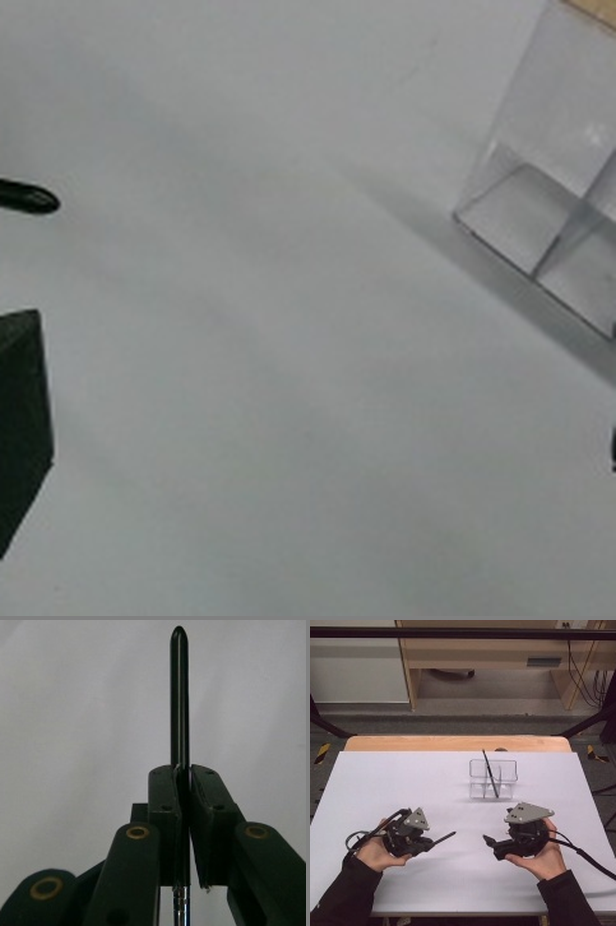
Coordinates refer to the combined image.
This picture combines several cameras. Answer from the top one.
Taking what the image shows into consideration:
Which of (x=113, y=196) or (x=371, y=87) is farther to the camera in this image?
(x=371, y=87)

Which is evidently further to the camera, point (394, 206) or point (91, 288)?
point (394, 206)

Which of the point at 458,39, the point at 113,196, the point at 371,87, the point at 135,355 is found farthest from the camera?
the point at 458,39

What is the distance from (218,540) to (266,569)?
0.016 metres

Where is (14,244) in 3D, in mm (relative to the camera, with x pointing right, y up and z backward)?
(-108, 23, -248)

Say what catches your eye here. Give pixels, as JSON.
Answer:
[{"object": "clear divided container", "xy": [582, 157]}]

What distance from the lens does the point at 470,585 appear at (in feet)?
0.667

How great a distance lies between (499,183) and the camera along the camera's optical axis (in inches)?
10.23

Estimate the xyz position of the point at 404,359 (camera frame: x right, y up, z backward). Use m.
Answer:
(0.033, -0.018, -0.245)

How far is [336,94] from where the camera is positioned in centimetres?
32.6

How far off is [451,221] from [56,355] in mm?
164

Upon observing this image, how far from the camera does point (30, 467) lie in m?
0.088

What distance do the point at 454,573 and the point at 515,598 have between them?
0.060ft

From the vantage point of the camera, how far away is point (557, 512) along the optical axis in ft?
0.725

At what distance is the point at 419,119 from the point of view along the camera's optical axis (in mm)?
323

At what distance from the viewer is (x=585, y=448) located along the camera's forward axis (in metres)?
0.236

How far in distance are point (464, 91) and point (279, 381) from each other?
190 millimetres

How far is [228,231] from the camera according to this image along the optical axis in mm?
267
